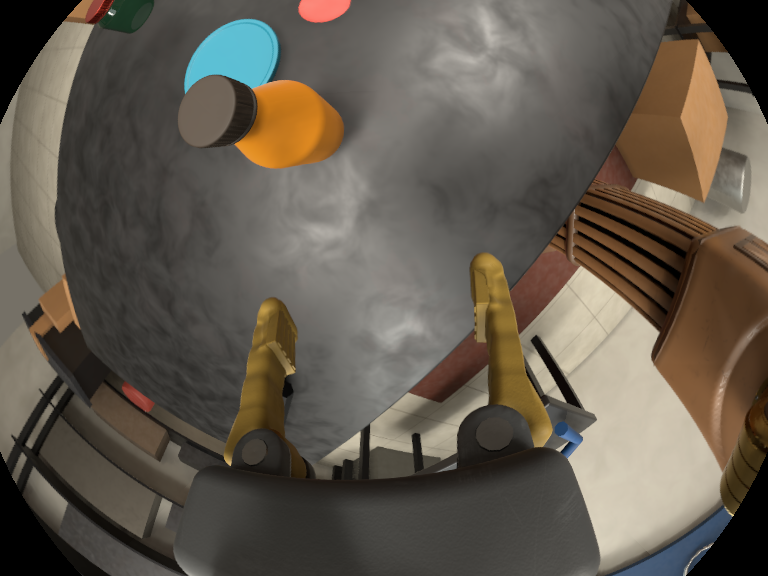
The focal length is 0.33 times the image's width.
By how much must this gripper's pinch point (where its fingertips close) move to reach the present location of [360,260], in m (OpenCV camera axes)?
(-0.024, -0.037, 0.158)

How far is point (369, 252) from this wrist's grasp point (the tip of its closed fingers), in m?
0.16

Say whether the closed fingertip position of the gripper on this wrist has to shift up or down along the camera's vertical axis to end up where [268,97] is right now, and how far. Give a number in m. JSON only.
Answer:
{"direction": "up", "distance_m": 0.101}

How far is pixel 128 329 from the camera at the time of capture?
36.1 centimetres

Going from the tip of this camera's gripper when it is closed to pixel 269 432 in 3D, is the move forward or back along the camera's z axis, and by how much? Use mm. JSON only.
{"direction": "back", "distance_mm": 75}

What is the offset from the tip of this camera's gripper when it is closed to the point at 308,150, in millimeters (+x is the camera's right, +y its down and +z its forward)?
(-46, -95, 7)

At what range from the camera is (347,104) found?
0.20 meters

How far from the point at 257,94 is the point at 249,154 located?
0.136 feet

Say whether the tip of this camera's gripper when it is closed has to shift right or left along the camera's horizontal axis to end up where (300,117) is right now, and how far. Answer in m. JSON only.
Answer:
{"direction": "left", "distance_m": 0.044}

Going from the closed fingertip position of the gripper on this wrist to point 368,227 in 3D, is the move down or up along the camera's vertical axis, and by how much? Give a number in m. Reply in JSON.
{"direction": "up", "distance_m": 0.072}

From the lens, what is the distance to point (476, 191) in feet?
0.83

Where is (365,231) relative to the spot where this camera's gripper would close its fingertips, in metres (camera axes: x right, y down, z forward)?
(-0.017, -0.068, 0.140)

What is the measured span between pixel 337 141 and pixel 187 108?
157 millimetres

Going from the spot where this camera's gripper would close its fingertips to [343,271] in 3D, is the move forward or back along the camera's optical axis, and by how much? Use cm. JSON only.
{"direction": "forward", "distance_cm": 16.5}

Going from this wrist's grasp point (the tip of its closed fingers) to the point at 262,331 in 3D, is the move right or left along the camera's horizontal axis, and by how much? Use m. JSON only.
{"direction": "left", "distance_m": 0.055}

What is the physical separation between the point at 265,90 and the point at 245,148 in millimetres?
34

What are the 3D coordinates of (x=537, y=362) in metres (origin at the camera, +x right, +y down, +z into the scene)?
(1.163, 0.564, 1.604)

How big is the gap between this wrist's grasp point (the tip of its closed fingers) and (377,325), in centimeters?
21.2

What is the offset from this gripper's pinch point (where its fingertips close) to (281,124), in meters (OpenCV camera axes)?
(-0.050, -0.092, -0.030)

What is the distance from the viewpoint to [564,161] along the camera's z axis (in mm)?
225
